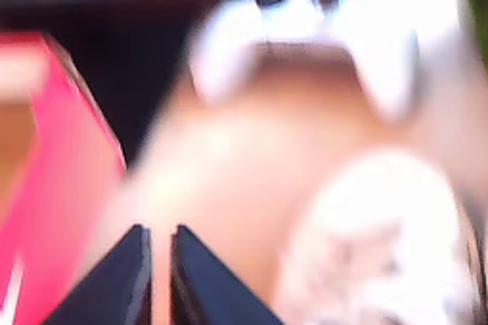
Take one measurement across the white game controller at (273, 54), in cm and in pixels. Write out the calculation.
Physical span ≈ 15.4 cm
Edges: (190, 54), (418, 54)
Apparent span = 418 - 190 = 228 px
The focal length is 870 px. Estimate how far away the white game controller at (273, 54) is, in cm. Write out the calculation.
Depth = focal length × physical span / apparent span = 870 × 15.4 / 228 = 58.8 cm
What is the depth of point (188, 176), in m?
0.560
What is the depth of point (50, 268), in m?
0.491
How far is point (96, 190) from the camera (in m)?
0.544
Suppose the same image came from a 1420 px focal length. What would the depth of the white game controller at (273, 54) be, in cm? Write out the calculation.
Depth = focal length × physical span / apparent span = 1420 × 15.4 / 228 = 95.9 cm
